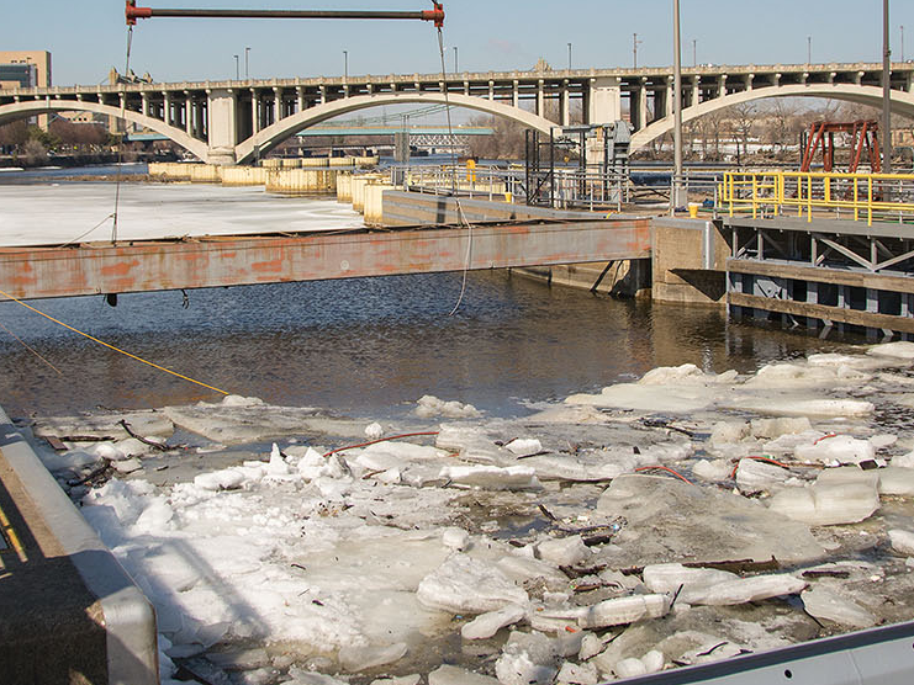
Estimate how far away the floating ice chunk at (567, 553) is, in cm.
672.7
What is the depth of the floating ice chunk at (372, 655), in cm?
530.9
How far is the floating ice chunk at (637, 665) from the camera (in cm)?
518.8
